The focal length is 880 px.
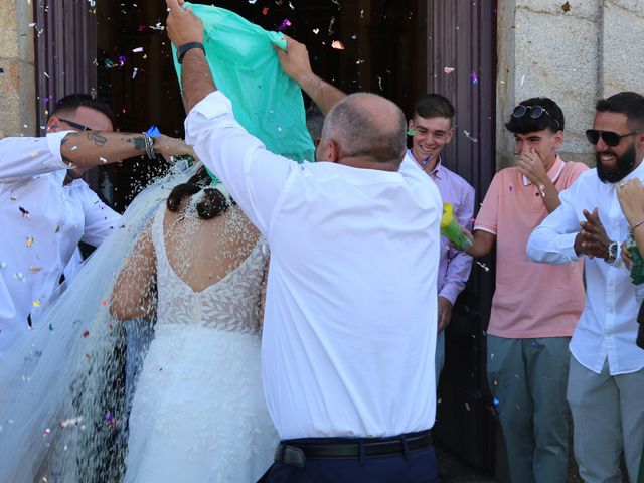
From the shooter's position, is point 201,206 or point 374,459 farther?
point 201,206

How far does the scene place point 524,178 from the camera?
482cm

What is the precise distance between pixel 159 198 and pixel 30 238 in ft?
2.70

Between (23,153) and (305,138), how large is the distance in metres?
1.13

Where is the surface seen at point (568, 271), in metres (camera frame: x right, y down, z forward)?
(1.29, 0.16, 4.61)

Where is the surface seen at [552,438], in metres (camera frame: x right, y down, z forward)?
(1.21, 1.03, 4.60)

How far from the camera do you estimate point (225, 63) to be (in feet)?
11.4

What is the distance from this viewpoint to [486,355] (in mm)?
5258

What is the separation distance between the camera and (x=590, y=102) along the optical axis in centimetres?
525

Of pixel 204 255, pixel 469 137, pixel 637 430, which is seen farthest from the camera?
pixel 469 137

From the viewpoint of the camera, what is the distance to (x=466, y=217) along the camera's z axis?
5094 mm

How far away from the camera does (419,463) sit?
8.38 ft

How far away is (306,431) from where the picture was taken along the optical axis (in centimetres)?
249

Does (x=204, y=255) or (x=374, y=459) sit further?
(x=204, y=255)

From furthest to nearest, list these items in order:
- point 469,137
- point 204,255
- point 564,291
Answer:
point 469,137
point 564,291
point 204,255

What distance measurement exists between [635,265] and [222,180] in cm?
193

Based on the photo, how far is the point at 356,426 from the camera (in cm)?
248

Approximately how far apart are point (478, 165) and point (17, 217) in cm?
278

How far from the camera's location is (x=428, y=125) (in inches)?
196

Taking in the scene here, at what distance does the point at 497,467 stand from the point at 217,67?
3.12 meters

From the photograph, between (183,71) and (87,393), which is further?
(87,393)

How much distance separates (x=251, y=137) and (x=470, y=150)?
3.00 m

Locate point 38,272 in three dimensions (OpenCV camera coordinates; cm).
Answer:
(-123, 13, 381)
